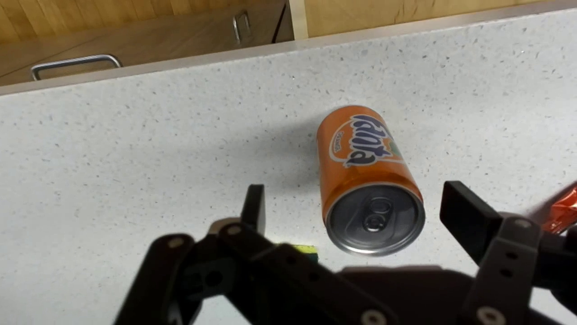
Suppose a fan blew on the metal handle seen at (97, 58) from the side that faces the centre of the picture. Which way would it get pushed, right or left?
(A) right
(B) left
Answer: (B) left
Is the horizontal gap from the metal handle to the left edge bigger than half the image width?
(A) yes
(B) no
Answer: (B) no
